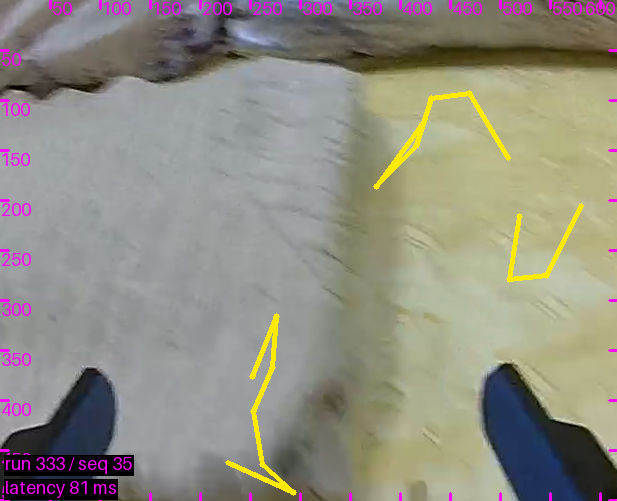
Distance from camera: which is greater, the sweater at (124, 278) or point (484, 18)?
That's point (484, 18).
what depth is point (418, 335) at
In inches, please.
Looks like 8.8 inches.
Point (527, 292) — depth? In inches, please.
The depth is 8.9 inches.
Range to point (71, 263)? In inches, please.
Maybe 8.6 inches.
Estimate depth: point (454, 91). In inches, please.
Somewhere near 12.7 inches.
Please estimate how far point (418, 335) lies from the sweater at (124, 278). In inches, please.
4.8 inches
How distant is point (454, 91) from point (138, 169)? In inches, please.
Looks like 7.8 inches.
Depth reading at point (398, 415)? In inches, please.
Approximately 7.9 inches.
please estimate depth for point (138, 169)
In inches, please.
About 9.2 inches.
